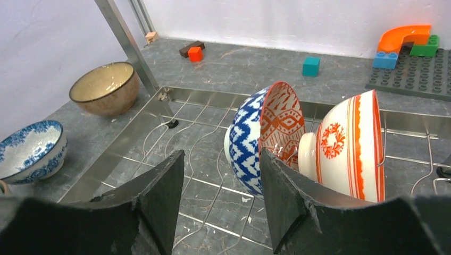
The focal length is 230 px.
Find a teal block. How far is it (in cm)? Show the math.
Location: (310, 66)
Endpoints: (310, 76), (311, 56)
Apparent span = √((311 − 310)² + (76 − 56)²) = 20 px
Physical span ≈ 3.4 cm
Distance from the camera = focal length × physical span / apparent span = 230 × 3.4 / 20 = 39.1 cm
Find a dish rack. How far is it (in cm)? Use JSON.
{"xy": [221, 223], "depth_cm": 26.6}
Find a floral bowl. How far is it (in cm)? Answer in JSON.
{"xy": [33, 149], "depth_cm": 40.0}
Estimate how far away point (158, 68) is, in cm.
56.6
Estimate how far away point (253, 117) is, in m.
0.18
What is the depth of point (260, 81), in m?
0.45
